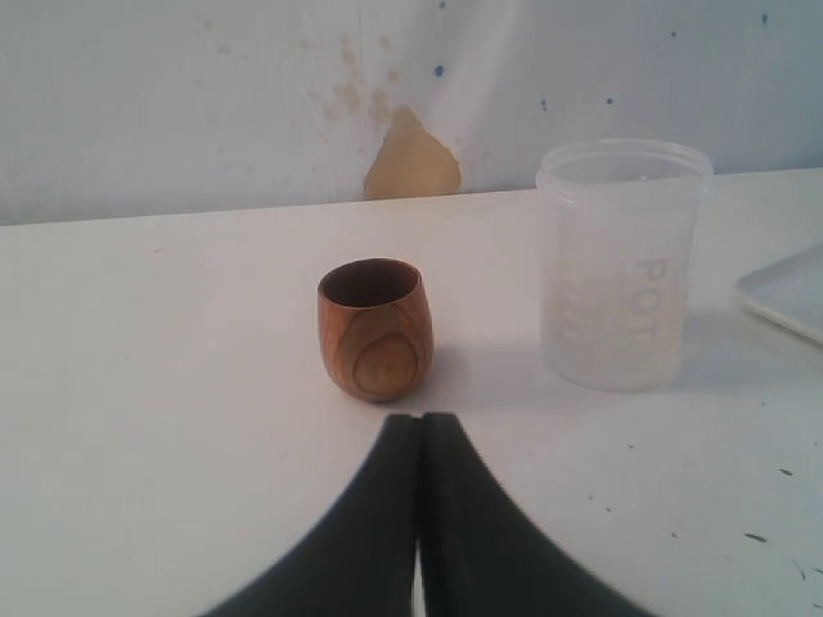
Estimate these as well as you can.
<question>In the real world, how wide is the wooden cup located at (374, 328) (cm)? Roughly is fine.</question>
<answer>~7 centimetres</answer>
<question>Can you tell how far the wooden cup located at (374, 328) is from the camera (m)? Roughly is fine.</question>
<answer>~0.37 metres</answer>
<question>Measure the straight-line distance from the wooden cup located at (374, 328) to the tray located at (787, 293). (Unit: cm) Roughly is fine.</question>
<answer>~32 centimetres</answer>
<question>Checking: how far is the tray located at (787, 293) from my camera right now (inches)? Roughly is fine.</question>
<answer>~19 inches</answer>
